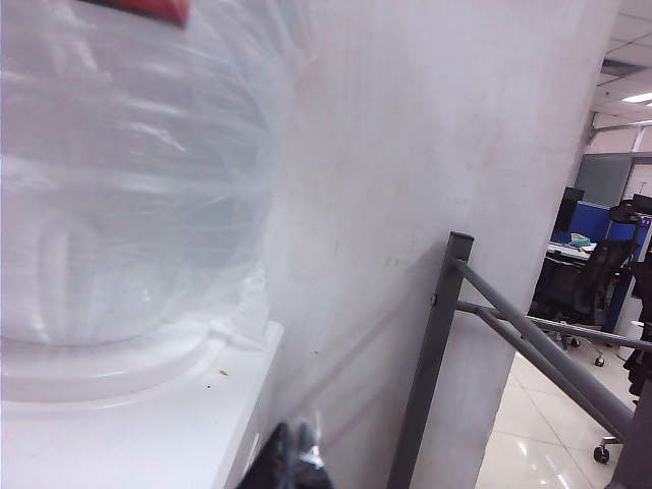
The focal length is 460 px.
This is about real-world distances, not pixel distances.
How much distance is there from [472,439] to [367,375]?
135 mm

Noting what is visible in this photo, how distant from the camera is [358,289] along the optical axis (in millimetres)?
486

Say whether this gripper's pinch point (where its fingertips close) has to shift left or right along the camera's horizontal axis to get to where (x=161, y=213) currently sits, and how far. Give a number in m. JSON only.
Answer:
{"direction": "left", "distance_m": 0.081}

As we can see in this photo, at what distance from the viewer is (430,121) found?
44.8cm

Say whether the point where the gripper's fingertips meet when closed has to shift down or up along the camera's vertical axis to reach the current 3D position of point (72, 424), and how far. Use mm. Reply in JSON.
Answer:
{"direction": "down", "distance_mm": 62}

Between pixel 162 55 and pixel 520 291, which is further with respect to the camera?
pixel 520 291

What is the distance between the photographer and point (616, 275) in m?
3.226

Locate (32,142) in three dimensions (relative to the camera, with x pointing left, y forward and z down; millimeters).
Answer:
(133, 207, -45)

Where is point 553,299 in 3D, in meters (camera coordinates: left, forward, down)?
(-1.674, 3.514, 0.423)

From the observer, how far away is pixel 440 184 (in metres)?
0.460

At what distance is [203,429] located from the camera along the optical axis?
0.275 m

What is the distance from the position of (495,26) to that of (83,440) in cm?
45.3

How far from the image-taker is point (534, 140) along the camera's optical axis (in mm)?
449

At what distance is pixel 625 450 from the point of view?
0.161 metres

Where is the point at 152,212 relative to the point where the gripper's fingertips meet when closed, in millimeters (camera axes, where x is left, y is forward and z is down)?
(84, 145, -53)

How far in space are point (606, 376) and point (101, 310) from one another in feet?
11.503

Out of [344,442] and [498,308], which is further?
[344,442]

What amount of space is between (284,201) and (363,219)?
0.270 feet

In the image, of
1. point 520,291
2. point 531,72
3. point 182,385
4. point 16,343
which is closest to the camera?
point 16,343

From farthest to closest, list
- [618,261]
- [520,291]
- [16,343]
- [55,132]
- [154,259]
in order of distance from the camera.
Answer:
[618,261] → [520,291] → [16,343] → [154,259] → [55,132]

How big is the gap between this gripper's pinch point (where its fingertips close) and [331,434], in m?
0.459

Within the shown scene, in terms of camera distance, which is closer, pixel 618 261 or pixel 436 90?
pixel 436 90

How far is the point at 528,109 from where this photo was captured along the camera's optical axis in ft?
1.455

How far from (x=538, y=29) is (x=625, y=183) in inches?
188.23

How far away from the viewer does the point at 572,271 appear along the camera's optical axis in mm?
3452

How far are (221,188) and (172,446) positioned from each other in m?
0.145

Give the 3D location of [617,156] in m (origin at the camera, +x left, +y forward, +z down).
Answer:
(-2.780, 4.526, -0.843)
